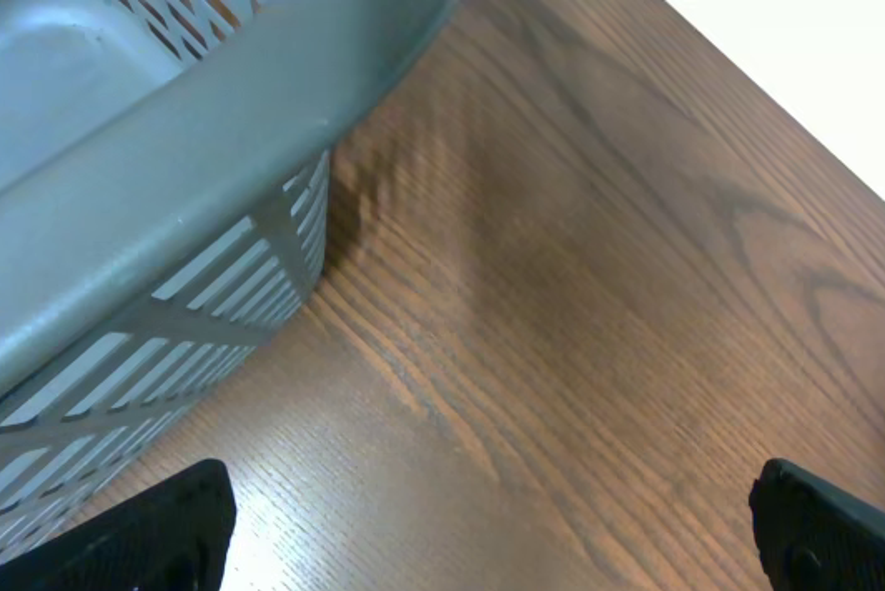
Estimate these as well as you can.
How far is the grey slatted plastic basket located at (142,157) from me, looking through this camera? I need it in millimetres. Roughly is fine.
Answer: Depth: 81 millimeters.
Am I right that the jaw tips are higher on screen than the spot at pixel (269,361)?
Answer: No.
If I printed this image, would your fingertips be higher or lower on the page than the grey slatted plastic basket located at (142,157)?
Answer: The fingertips are lower in the image.
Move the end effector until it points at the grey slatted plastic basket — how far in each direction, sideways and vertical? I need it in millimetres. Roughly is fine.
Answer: 51 millimeters left and 56 millimeters up in the end effector's frame.
